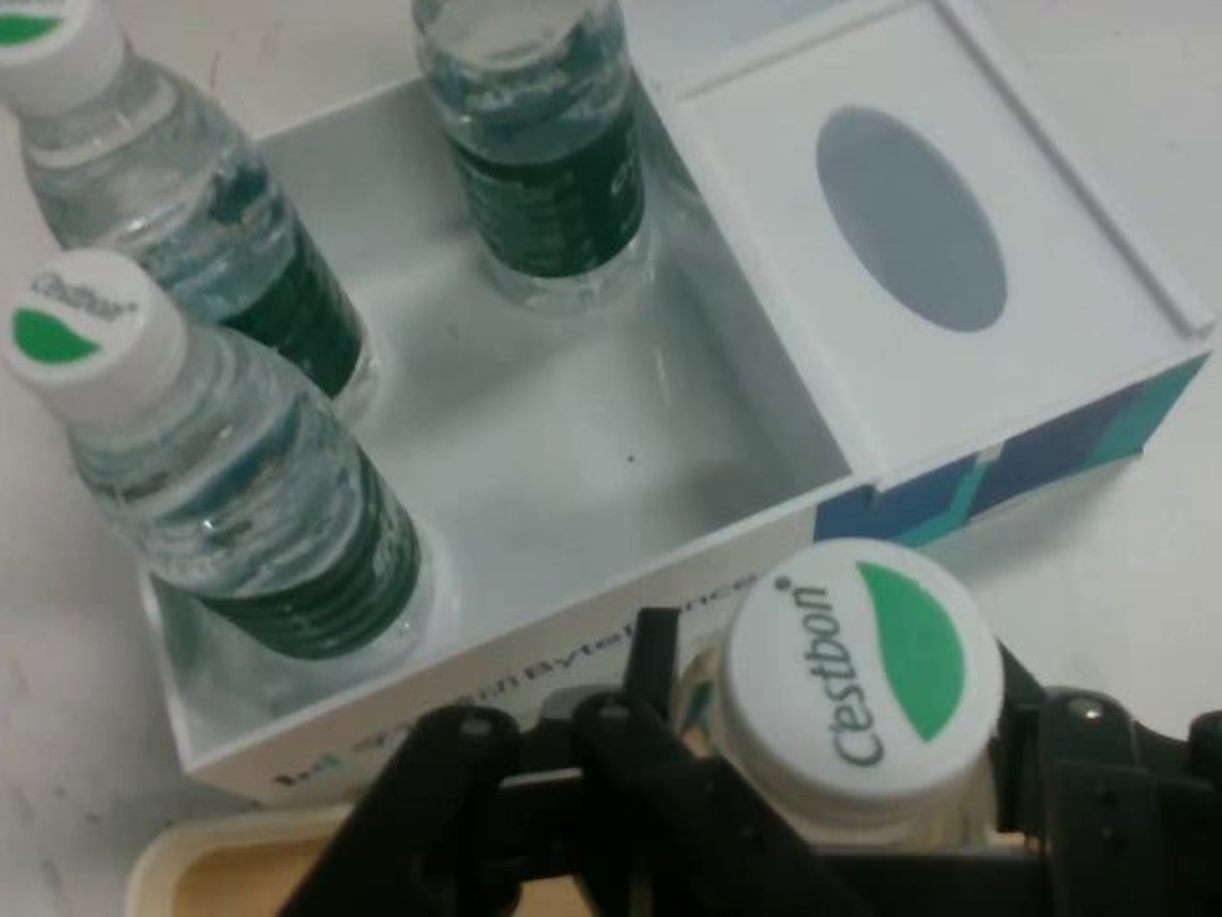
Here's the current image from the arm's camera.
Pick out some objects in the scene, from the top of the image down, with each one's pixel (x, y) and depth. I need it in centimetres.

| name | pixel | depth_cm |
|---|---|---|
| white storage box | [888, 297] | 33.5 |
| beige tray | [245, 866] | 35.4 |

